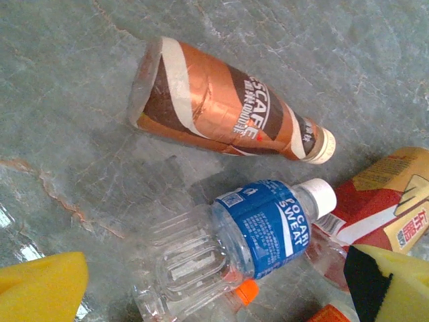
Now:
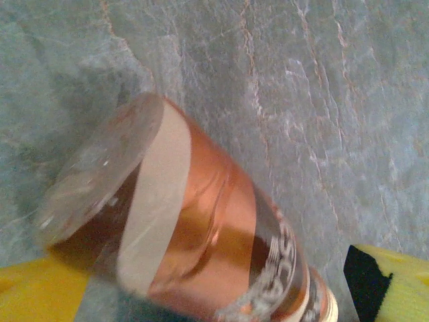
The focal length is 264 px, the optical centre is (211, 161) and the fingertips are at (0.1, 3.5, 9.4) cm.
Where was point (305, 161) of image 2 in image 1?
[267, 54]
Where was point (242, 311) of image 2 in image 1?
[249, 125]
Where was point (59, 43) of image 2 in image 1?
[96, 48]
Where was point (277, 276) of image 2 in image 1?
[257, 98]
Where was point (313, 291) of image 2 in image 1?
[301, 121]
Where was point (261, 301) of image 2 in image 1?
[255, 115]
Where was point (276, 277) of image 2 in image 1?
[256, 99]
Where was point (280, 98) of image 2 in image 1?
[228, 22]
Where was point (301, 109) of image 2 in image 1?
[246, 21]
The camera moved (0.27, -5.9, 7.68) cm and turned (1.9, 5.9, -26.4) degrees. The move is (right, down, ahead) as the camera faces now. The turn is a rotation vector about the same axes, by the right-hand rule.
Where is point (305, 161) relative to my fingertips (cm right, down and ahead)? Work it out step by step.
In image 1: (267, 54)
Lens distortion: small
Corrected for the turn = (267, 54) rotated by (-1.9, -5.9, 26.4) degrees = (278, 95)
Disparity in y = 95 − 161 = -66 px
Pixels from centre = 95 − 161 = -66 px
Depth = (focal length × move down − pixels from centre × move ahead) / disparity = (264 × (-5.9) − (-66) × 7.68) / (-66) = (-1557.6 − (-506.88)) / (-66) = -1050.72 / (-66) = 15.9 cm
Right of the camera = (x − centre x) × depth / focal length = (305 − 211) × 15.9 / 264 = 5.7 cm
Down from the camera = (y − centre y) × depth / focal length = (161 − 161) × 15.9 / 264 = 0.0 cm
From the fingertips = (right, down, depth) − fingertips = (5.7, 0.0, 15.9) − (0.1, 3.5, 9.4) = (5.6, -3.5, 6.5) cm
Would the fingertips close on that exact spot? no
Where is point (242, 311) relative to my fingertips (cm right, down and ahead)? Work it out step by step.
In image 1: (249, 125)
Lens distortion: small
Corrected for the turn = (249, 125) rotated by (-1.9, -5.9, 26.4) degrees = (232, 148)
Disparity in y = 148 − 311 = -163 px
Pixels from centre = 148 − 161 = -13 px
Depth = (focal length × move down − pixels from centre × move ahead) / disparity = (264 × (-5.9) − (-13) × 7.68) / (-163) = (-1557.6 − (-99.84)) / (-163) = -1457.76 / (-163) = 8.9 cm
Right of the camera = (x − centre x) × depth / focal length = (242 − 211) × 8.9 / 264 = 1.0 cm
Down from the camera = (y − centre y) × depth / focal length = (311 − 161) × 8.9 / 264 = 5.1 cm
From the fingertips = (right, down, depth) − fingertips = (1.0, 5.1, 8.9) − (0.1, 3.5, 9.4) = (0.9, 1.6, -0.5) cm
Would the fingertips close on that exact spot? maybe
